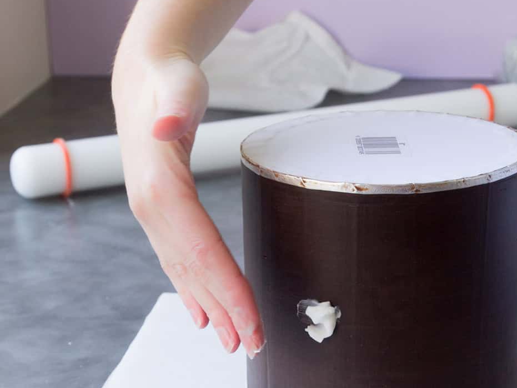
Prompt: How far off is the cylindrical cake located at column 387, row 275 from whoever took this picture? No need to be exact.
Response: Approximately 74 centimeters.

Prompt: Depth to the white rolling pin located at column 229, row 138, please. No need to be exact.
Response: 121 centimeters.

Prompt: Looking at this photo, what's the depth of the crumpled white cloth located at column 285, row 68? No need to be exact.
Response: Close to 156 centimeters.

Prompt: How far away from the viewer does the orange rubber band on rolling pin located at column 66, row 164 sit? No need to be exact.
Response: 116 centimeters from the camera.

